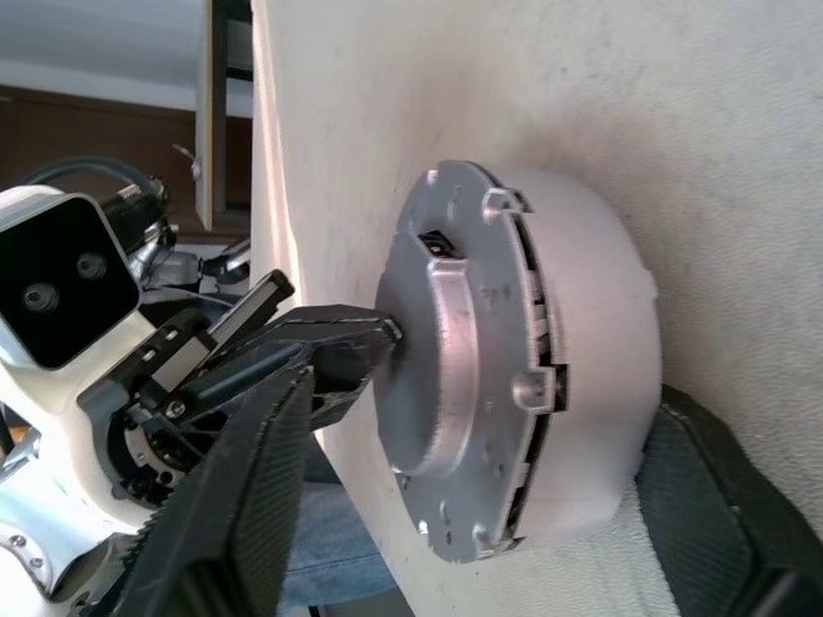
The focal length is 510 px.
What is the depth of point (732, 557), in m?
0.06
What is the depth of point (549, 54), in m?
0.13
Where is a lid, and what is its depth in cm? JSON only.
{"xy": [471, 373], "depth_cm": 9.4}
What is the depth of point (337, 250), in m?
0.30
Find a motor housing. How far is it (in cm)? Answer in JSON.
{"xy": [593, 321], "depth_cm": 7.8}
